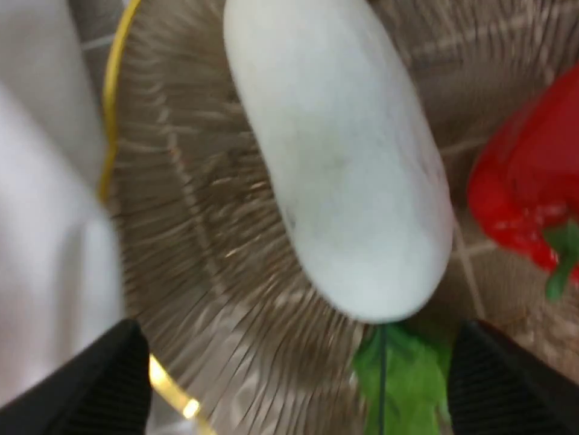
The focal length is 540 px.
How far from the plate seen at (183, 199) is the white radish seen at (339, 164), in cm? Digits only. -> 7.8
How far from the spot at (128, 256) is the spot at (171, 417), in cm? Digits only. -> 6.8
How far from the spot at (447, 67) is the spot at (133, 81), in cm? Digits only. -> 12.3
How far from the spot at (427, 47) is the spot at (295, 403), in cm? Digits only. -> 15.2
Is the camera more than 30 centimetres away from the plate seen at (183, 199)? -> no
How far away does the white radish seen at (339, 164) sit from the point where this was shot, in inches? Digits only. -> 6.6
